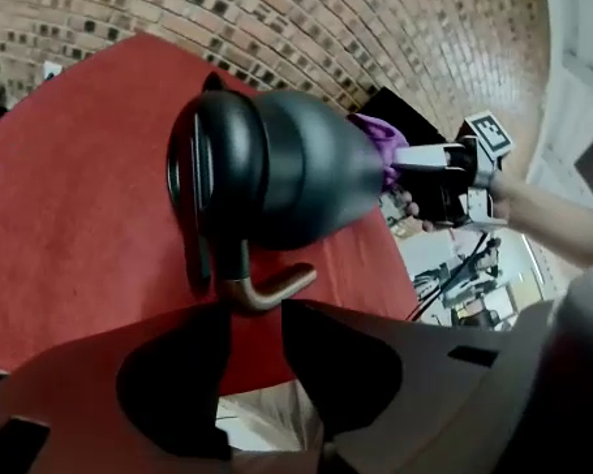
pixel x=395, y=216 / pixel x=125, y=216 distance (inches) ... 40.8
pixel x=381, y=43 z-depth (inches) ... 21.6
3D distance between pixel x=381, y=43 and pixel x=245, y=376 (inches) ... 40.6
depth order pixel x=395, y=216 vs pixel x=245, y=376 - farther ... pixel x=395, y=216
